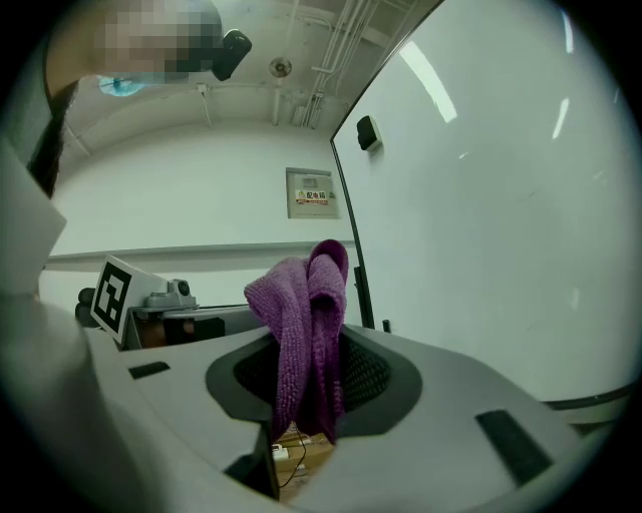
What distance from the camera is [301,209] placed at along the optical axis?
126.0 cm

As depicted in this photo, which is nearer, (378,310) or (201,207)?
(378,310)

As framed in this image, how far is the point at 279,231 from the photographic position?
1112 millimetres

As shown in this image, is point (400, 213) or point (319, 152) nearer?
point (400, 213)

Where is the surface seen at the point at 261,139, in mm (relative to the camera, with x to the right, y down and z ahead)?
(-581, -1187, 1372)

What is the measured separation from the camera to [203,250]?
1036mm

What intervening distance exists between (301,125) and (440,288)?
7.126ft

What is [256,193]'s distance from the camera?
116.7 cm

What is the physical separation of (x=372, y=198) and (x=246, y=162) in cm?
134.6

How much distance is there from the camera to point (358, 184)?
44.8cm

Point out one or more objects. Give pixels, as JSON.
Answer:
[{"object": "bunched cloth", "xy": [306, 320]}]

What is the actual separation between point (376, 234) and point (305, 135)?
179.7 centimetres

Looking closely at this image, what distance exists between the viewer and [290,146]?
1440mm

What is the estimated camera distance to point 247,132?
1.356 metres

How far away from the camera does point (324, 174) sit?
1470 millimetres

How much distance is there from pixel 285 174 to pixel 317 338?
1461 millimetres

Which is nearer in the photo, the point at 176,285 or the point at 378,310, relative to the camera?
the point at 176,285

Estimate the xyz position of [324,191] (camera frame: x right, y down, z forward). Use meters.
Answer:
(0.086, -0.551, 1.384)
